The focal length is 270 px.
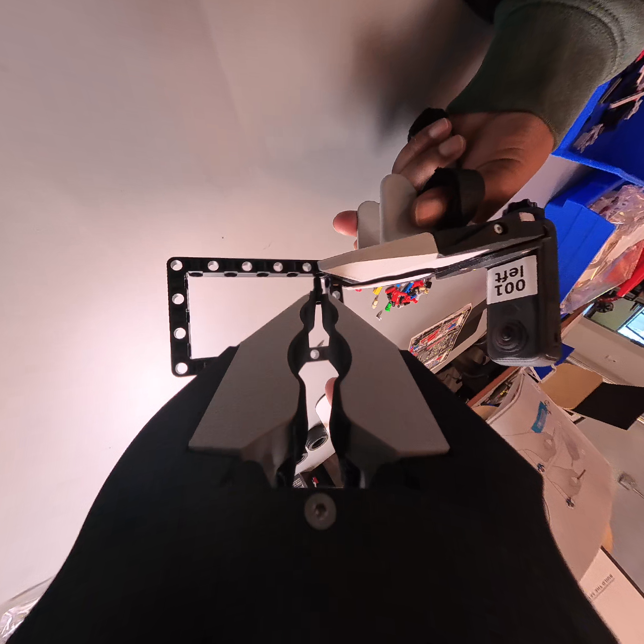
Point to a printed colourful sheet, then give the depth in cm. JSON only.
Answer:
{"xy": [439, 334], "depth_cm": 55.0}

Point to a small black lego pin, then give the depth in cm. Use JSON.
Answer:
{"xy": [318, 285], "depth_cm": 15.0}

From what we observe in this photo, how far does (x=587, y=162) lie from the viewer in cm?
27.4

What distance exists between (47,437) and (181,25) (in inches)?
11.60

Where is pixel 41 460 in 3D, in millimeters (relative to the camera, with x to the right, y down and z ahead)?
(-237, 117, 228)

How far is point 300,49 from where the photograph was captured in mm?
158

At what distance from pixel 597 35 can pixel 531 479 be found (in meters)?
0.238

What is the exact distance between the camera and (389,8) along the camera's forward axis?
16.9cm

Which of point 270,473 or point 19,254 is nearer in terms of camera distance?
point 270,473

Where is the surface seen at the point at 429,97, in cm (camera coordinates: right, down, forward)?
(8.8, -18.4, 22.1)

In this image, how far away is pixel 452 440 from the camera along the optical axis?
66 millimetres

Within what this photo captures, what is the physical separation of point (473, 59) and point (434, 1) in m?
0.065

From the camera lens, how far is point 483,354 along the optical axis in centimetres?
200.7

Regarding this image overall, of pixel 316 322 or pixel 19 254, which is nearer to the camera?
pixel 19 254

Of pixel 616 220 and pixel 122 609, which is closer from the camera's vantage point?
pixel 122 609

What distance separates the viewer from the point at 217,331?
0.248 meters

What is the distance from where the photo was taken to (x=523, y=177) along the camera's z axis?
16.8cm

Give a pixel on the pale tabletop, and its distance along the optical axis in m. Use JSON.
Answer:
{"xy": [104, 157], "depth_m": 0.141}

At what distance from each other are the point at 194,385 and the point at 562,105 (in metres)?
0.252

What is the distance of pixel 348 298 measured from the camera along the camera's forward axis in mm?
324
